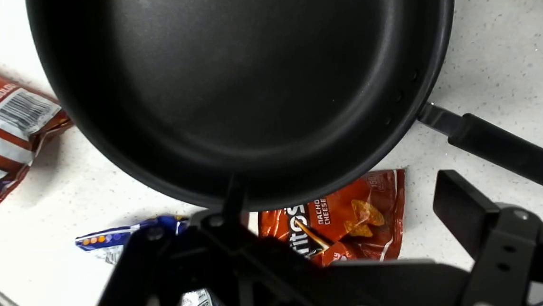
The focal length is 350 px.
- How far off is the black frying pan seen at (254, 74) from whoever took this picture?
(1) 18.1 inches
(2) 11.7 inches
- (2)
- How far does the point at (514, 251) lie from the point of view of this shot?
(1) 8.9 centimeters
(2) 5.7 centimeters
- (1)
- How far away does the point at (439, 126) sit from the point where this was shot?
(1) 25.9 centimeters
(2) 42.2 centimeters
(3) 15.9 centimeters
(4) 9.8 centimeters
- (1)
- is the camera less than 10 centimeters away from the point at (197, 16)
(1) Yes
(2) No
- (2)
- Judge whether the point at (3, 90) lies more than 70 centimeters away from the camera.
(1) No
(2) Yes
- (1)
